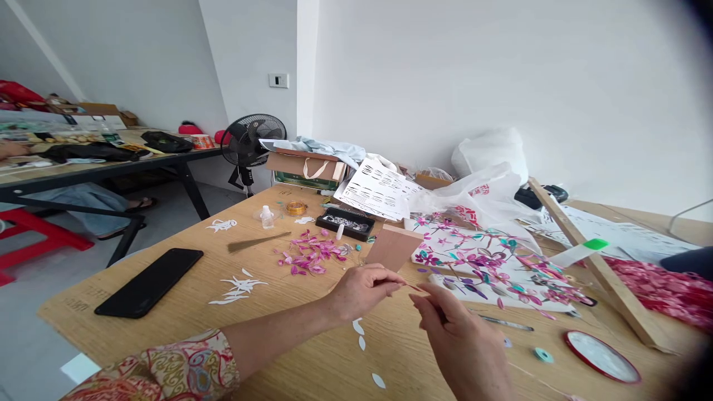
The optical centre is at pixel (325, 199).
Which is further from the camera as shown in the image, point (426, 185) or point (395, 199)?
point (426, 185)

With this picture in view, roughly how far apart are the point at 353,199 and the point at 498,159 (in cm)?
76.3

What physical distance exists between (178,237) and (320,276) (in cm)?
39.1

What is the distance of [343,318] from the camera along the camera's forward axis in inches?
7.98

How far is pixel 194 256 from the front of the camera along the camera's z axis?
1.294 feet

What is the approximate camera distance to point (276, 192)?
0.723 metres

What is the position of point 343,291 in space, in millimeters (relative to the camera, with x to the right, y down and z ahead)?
(22, 153, 219)

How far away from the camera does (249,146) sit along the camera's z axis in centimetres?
92.3

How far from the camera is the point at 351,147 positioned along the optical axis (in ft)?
2.151

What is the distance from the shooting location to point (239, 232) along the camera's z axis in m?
0.484

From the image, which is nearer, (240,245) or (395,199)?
(240,245)

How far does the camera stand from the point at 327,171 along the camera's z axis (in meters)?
0.643

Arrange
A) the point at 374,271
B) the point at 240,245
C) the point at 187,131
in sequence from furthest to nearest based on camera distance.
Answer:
the point at 187,131, the point at 240,245, the point at 374,271

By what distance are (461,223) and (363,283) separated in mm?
577

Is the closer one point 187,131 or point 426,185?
point 426,185

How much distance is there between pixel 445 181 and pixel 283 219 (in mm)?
676

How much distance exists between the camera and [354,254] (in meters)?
0.439

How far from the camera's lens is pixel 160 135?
106.5 centimetres

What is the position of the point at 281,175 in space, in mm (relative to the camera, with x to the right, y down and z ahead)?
(-198, -143, 784)

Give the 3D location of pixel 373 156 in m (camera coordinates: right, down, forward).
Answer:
(0.205, -0.248, 0.751)

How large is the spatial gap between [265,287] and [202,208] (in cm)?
131.9

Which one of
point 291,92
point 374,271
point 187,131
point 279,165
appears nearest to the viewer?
point 374,271

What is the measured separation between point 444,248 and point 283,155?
0.651m
